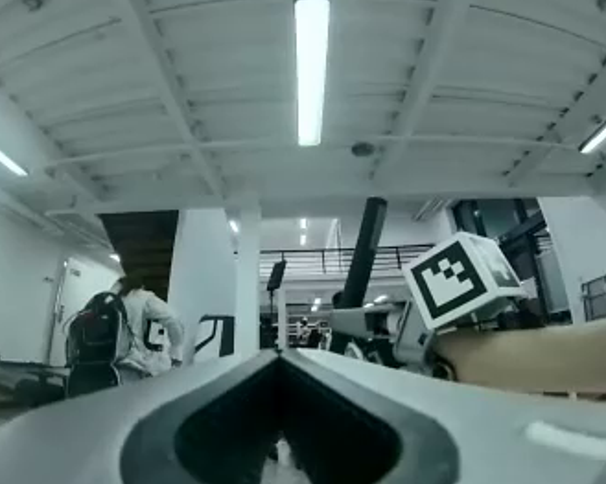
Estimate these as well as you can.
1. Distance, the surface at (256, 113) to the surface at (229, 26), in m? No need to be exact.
approximately 0.8 m
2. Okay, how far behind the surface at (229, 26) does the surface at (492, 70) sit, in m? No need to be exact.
approximately 0.4 m
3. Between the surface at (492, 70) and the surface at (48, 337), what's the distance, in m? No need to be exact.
approximately 6.6 m
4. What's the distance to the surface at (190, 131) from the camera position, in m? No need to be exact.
approximately 2.0 m
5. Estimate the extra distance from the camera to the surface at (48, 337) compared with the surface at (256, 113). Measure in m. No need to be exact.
approximately 1.3 m
